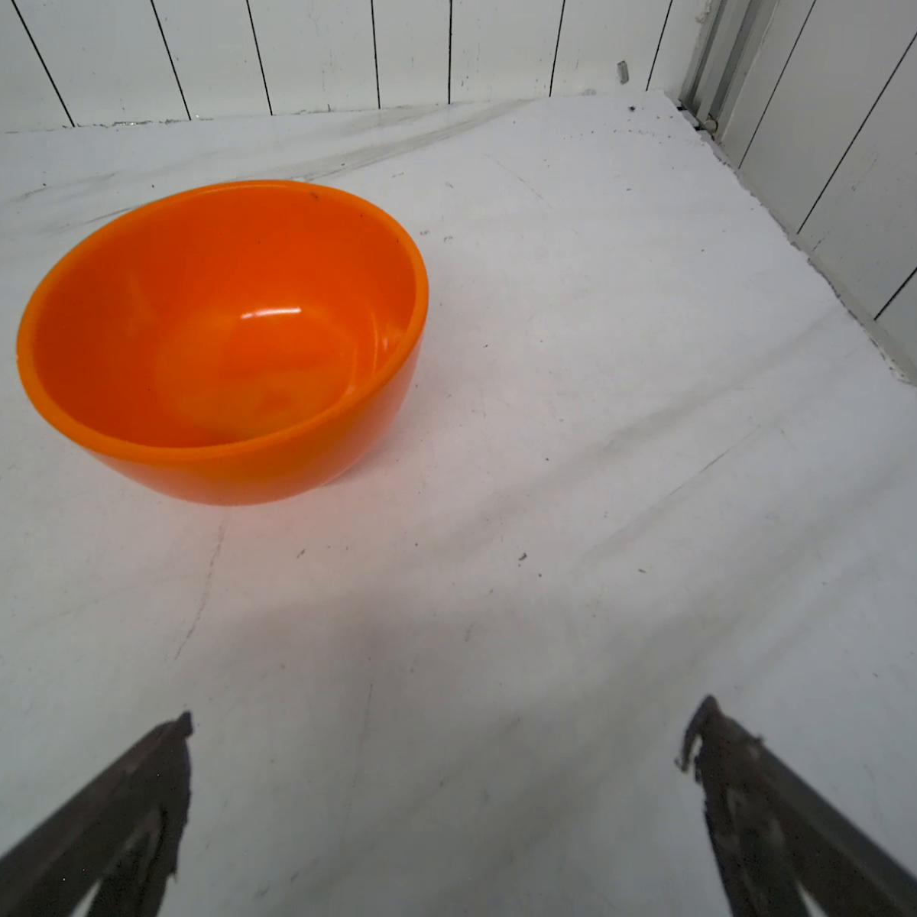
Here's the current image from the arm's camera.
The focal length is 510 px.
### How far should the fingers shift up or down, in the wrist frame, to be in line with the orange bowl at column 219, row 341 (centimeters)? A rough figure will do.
4 up

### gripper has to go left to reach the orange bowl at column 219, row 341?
Yes

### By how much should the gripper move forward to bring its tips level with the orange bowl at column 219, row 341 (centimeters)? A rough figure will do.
12

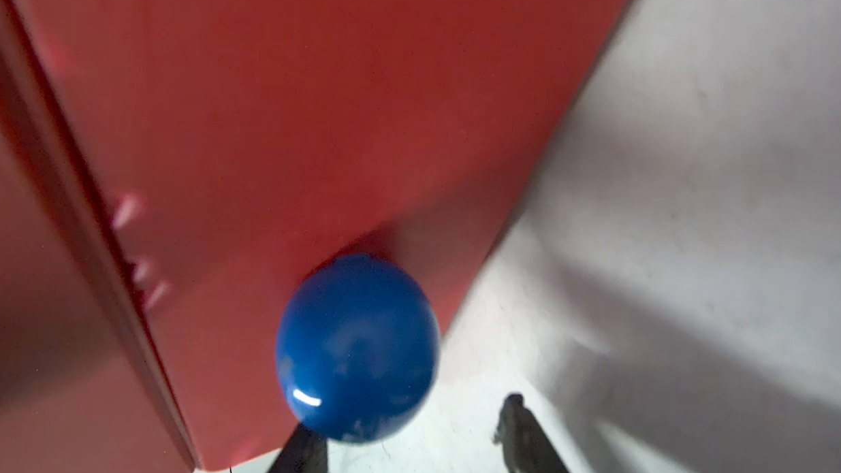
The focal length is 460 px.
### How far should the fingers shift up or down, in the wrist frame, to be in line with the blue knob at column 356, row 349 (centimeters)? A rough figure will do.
3 up

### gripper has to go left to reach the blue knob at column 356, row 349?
Yes

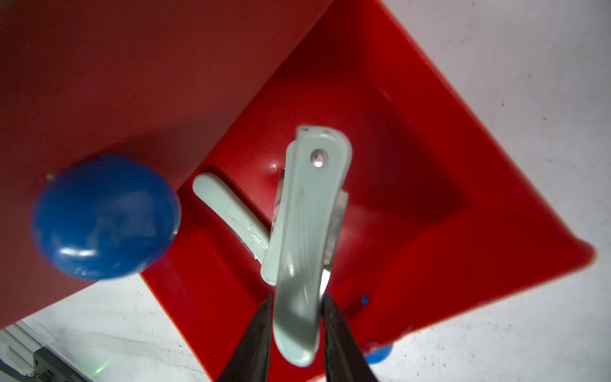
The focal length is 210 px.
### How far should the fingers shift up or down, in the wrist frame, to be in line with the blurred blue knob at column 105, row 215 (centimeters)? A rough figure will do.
6 up

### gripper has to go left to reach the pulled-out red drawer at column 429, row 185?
No

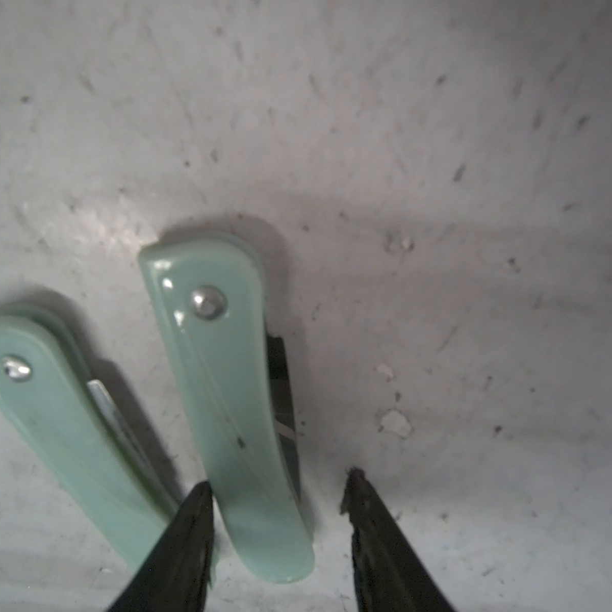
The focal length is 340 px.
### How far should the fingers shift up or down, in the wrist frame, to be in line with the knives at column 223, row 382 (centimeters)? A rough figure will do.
4 up

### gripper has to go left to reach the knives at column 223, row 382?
Yes

